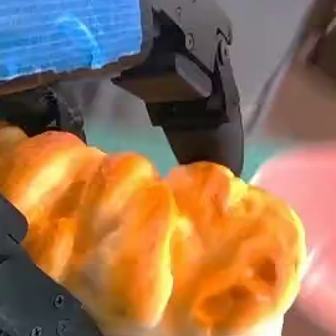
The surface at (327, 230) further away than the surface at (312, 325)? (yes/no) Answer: yes
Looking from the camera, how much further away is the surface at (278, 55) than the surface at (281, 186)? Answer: 93.5 centimeters
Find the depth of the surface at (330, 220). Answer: 35.7 centimeters
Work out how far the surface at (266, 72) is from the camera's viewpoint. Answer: 126.9 centimeters
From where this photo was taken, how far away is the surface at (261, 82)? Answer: 127.4 centimeters
